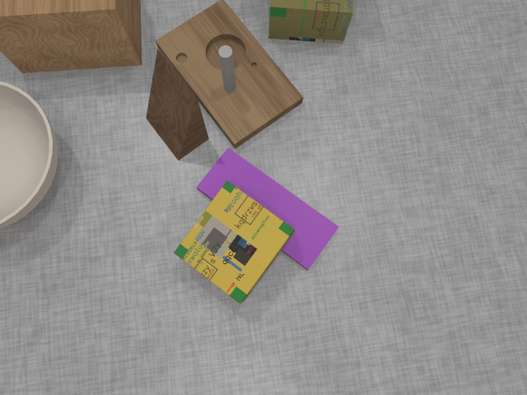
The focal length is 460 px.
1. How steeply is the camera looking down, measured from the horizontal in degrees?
76
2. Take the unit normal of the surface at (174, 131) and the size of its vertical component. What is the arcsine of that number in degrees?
22
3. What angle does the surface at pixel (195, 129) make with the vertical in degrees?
0
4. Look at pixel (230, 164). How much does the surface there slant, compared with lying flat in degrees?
0
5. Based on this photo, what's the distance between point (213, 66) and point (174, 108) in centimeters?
9
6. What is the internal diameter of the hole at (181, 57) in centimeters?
1
